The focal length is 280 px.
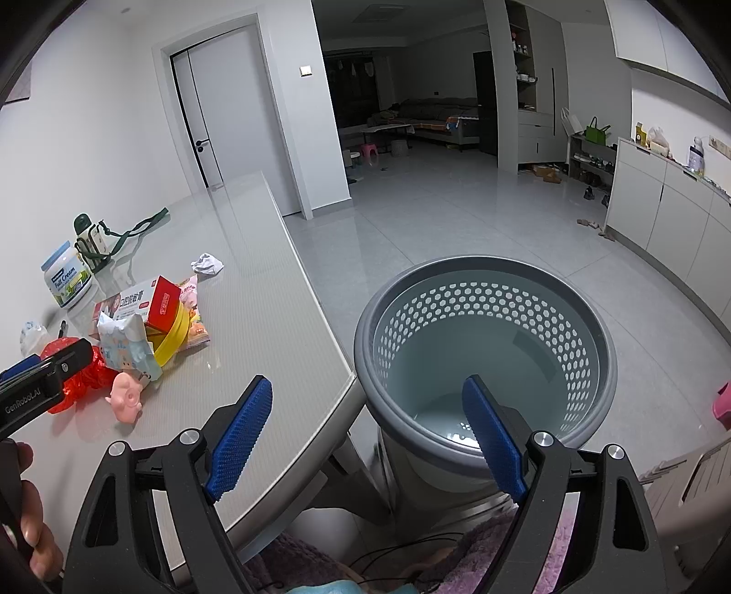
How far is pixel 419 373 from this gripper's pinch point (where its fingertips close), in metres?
0.275

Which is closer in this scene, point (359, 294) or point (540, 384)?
point (540, 384)

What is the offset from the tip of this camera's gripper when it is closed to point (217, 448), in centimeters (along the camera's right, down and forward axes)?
(-4.6, 0.4, -6.1)

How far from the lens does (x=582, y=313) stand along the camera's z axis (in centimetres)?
24.2

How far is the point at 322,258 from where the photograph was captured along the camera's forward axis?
5.877 ft

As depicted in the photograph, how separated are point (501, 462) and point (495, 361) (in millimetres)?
353

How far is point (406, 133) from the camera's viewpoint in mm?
4165

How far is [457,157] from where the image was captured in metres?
3.417

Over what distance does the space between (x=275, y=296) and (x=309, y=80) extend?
2227 millimetres

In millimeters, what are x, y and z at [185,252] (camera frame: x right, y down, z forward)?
(-352, -115, 455)

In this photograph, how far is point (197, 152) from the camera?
187.6 centimetres

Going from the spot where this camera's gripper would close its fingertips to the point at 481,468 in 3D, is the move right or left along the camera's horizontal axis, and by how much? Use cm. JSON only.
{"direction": "right", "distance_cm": 7.4}

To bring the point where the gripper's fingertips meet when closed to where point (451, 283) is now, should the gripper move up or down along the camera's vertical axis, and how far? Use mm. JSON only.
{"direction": "up", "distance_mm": 73}

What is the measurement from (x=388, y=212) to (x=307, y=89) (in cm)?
124.4

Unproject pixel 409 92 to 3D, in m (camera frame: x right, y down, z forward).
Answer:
(0.993, -5.165, 5.049)

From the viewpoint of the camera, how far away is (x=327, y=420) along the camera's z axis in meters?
0.182

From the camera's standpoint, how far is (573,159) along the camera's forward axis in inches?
98.91

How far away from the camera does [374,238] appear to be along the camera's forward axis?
1.885 m

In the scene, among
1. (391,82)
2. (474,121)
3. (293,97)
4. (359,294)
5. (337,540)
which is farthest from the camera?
(391,82)

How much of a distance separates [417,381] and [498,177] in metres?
3.111

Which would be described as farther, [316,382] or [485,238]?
[485,238]

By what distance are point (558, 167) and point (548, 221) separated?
1967mm

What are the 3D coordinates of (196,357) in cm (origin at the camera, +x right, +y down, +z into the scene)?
(-17.0, 4.5, 24.2)

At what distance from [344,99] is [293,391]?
23.107 feet

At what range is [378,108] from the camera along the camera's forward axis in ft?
18.628

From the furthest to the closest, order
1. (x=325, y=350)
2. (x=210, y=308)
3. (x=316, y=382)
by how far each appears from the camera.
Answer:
(x=210, y=308) > (x=325, y=350) > (x=316, y=382)

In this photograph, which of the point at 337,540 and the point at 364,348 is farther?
the point at 337,540
